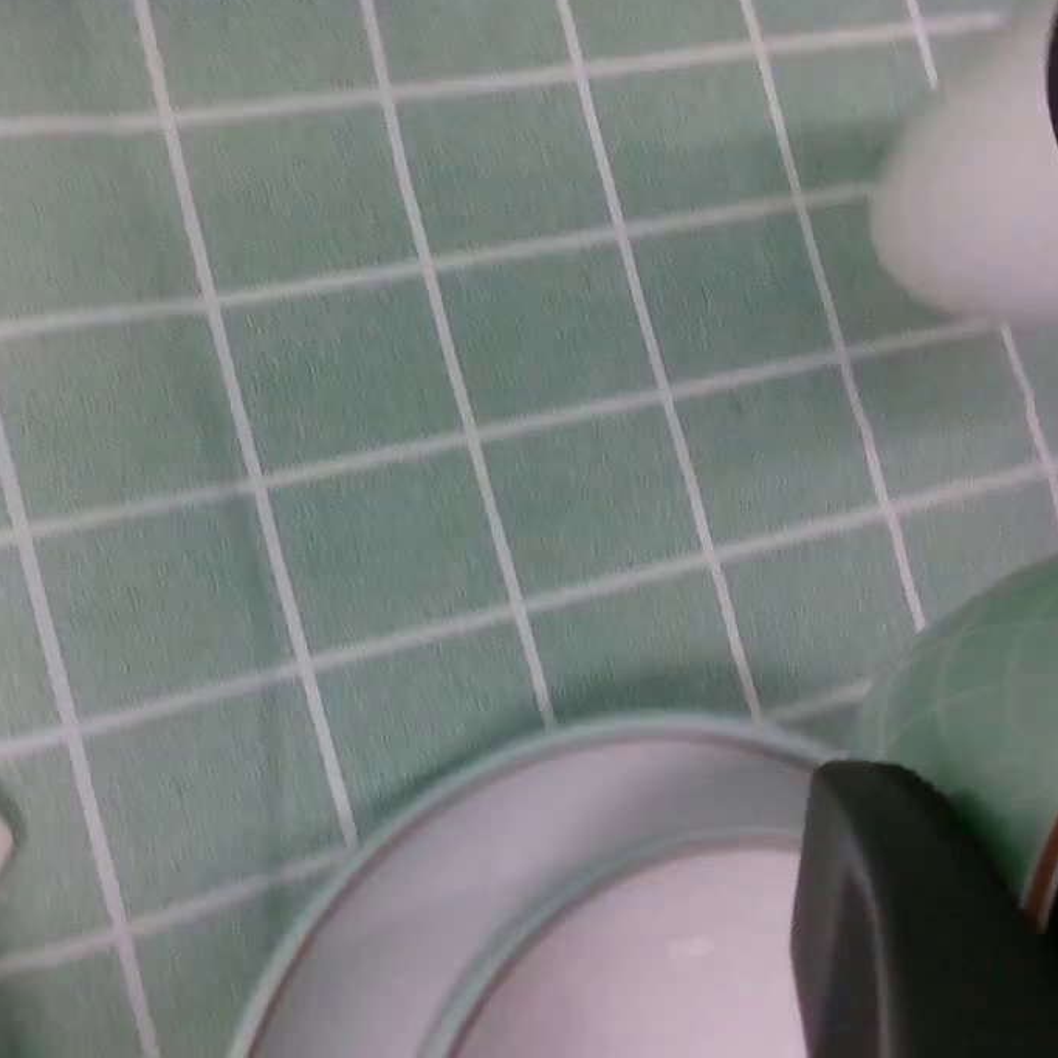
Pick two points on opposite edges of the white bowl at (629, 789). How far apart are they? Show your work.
Real span: about 12.0 cm
Edge pixels: (250, 1003), (799, 740)
Span in pixels = sqrt((799 - 250)^2 + (1003 - 740)^2) = 609 px
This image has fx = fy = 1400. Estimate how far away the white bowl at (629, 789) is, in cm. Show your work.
Depth = focal length * real span / span in pixels = 1400 * 12.0 / 609 = 27.6 cm
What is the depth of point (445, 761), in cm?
28.0
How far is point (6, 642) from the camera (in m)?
0.252
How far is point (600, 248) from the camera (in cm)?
30.5
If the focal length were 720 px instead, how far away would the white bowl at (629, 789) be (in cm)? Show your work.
Depth = focal length * real span / span in pixels = 720 * 12.0 / 609 = 14.2 cm
